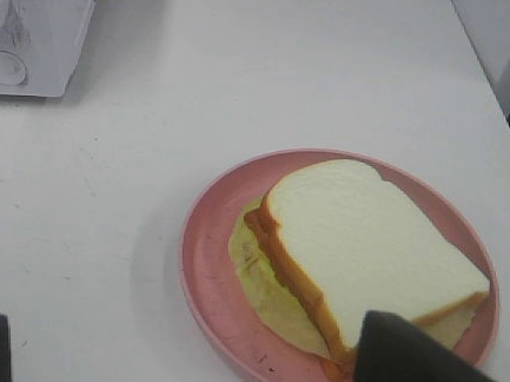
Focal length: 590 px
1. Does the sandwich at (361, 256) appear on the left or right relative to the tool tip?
The sandwich at (361, 256) lies to the gripper's right.
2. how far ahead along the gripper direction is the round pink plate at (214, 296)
Counting only the direction the gripper points, the round pink plate at (214, 296) is ahead of the jaw tips by 255 mm.
